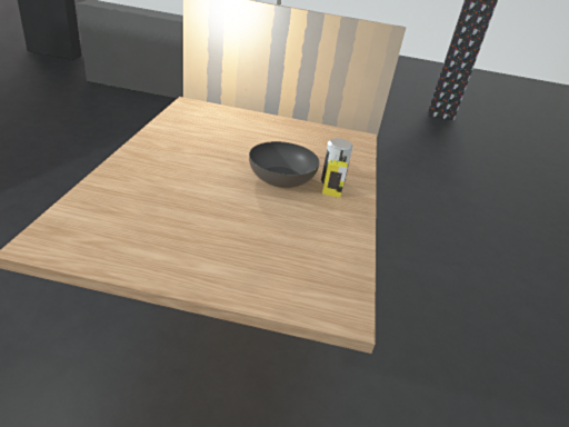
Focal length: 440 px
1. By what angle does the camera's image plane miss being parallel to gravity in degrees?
34 degrees
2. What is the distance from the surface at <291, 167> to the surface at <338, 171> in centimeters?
17.3cm
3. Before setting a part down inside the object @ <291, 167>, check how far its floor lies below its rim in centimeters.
6.1cm
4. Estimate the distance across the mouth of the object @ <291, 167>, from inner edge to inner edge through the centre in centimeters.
18.7cm
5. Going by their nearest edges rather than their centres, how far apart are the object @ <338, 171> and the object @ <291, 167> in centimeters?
2.3cm
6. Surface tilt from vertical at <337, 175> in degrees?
0 degrees
